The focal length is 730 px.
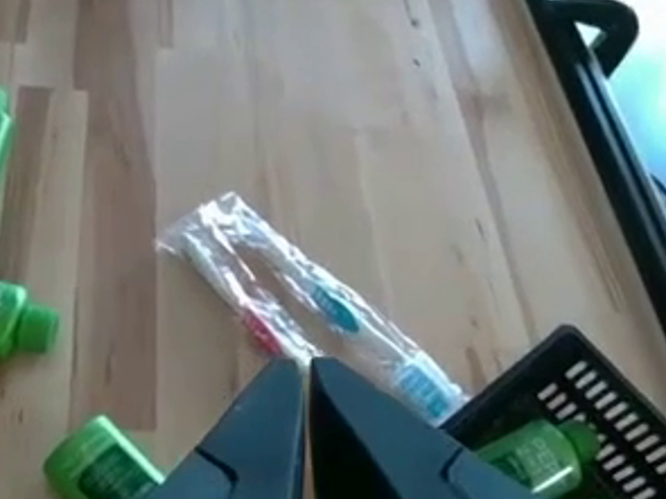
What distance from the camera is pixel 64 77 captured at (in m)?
0.463

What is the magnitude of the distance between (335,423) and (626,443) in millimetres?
353

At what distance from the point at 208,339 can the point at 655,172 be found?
5.877ft

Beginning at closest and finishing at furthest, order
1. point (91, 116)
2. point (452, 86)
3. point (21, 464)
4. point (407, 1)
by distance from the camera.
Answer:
point (21, 464), point (91, 116), point (452, 86), point (407, 1)

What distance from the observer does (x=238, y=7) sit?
548mm

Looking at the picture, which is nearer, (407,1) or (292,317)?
(292,317)

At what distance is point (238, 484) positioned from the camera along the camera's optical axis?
0.216 feet

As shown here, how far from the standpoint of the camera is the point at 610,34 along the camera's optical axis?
2.054ft

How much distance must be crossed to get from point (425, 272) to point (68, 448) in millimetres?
238

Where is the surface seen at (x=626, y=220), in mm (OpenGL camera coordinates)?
(198, 20, -526)

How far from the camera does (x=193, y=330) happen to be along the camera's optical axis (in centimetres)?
39.1

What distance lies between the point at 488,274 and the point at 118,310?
0.753ft

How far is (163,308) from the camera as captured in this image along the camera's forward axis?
1.287 ft

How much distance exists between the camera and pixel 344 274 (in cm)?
44.0

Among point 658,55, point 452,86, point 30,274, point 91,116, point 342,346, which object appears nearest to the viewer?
point 30,274

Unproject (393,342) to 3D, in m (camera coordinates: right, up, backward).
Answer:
(0.033, -0.051, -0.412)

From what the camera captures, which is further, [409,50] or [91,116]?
[409,50]

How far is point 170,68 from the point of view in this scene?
49.3cm

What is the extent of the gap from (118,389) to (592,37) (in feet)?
1.623

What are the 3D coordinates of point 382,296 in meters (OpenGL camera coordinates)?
(0.028, -0.028, -0.440)

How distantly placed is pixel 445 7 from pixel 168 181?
30.5 cm

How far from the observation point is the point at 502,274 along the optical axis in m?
0.474
